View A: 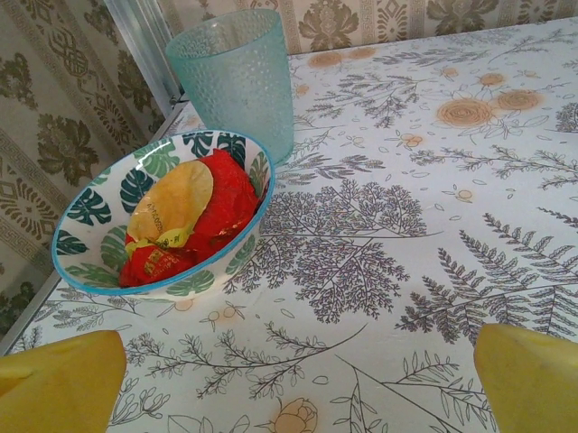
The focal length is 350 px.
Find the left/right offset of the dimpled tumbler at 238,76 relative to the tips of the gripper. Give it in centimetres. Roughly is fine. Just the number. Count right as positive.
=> -3
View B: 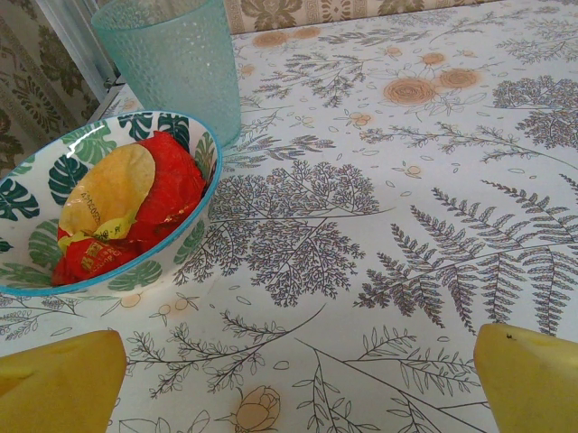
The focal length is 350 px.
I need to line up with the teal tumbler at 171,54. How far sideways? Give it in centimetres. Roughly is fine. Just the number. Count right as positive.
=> -7
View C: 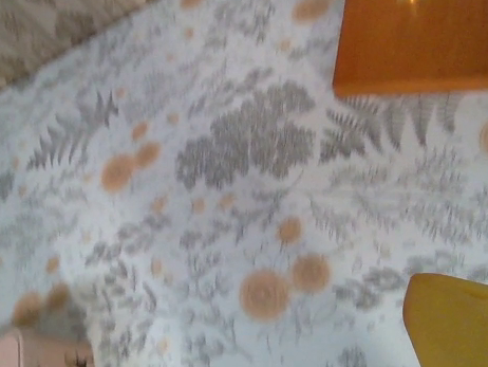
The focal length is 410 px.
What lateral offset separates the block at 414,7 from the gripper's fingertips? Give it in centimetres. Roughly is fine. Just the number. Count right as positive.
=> 20
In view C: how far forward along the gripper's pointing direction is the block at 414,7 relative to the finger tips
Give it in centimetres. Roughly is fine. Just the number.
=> 31
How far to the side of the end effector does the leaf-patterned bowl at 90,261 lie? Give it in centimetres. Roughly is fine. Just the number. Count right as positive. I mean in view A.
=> -11
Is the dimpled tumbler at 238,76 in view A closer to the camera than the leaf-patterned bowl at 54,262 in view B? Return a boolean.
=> False
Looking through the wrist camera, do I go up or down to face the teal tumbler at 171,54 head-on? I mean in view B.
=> up
